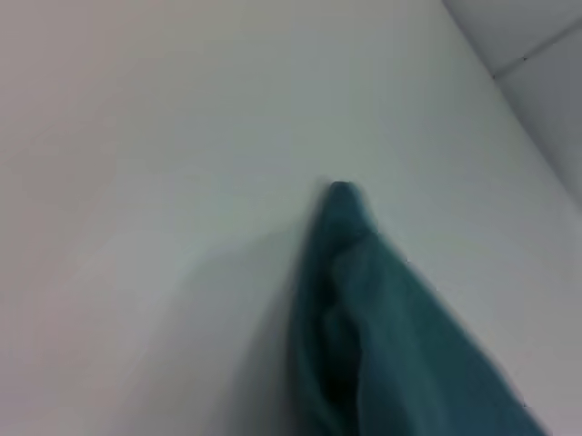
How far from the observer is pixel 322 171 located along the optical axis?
0.347 meters

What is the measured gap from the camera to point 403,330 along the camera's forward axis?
0.318m

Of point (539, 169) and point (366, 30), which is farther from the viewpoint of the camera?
point (539, 169)

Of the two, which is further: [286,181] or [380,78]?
[380,78]

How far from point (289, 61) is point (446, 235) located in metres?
0.189

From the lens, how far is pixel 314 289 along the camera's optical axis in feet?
0.932

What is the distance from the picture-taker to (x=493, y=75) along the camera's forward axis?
0.903m

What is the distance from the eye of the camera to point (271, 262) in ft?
0.878

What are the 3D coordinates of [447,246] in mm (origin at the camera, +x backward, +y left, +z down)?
(-442, -130, 20)

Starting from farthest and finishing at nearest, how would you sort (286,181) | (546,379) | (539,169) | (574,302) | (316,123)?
1. (539,169)
2. (574,302)
3. (546,379)
4. (316,123)
5. (286,181)

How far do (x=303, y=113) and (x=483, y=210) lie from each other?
274 millimetres

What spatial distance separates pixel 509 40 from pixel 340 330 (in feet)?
2.421

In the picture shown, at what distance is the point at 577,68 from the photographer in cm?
84.5

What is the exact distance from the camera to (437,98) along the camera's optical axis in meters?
0.625

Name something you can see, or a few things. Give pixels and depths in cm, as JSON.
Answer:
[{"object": "shirt", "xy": [364, 300], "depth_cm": 30.2}]

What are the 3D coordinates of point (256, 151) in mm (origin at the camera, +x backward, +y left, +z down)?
(-303, 15, -39)

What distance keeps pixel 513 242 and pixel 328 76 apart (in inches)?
11.57

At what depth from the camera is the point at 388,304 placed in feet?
1.051
